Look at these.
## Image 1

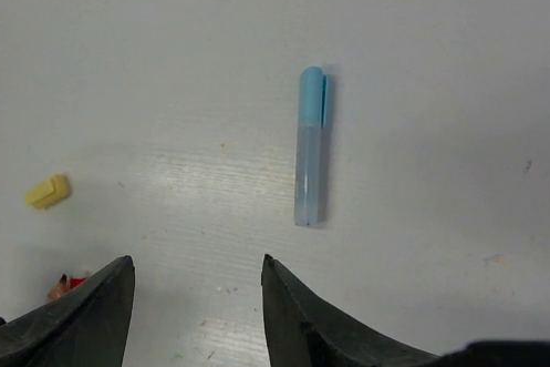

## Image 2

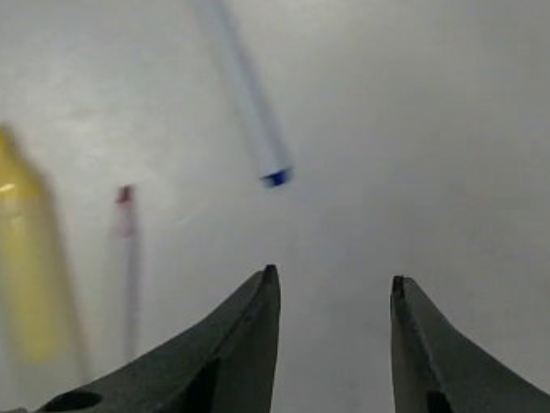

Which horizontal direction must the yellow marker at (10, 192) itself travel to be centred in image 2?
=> Right.
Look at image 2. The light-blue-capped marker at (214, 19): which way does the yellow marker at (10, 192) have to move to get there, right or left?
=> Right.
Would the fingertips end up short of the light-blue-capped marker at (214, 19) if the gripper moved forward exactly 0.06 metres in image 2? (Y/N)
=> Y.
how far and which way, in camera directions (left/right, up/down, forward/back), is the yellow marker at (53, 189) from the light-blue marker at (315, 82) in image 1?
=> Left by 0.229 metres, down by 0.072 metres and forward by 0.105 metres.
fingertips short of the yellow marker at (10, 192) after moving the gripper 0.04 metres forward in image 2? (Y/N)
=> Y.
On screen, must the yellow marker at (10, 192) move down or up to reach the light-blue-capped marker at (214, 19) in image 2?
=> Up.
